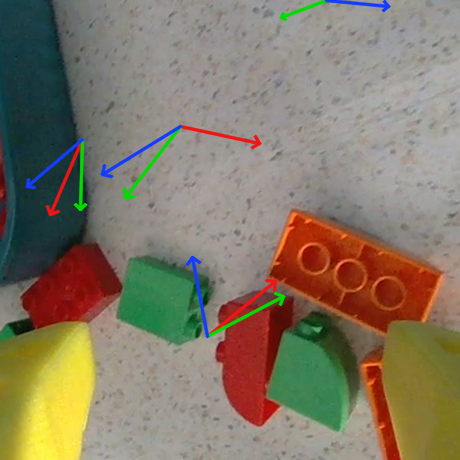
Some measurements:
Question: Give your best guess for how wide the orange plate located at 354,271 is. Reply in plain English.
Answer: It's about 0.034 m across.

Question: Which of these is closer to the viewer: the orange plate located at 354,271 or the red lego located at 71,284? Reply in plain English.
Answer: It's the orange plate.

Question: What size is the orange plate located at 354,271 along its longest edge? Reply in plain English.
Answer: I'd guess 0.064 m.

